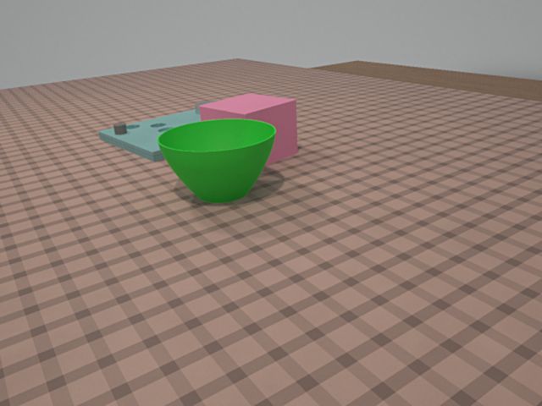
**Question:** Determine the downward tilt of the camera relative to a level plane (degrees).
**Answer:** 24°

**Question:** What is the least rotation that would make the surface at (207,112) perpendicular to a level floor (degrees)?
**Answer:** 0°

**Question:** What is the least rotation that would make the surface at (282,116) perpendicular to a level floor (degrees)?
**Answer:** 0°

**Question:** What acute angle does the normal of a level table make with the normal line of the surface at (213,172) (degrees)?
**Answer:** 66°

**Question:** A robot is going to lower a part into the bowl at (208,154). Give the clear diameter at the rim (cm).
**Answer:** 10 cm

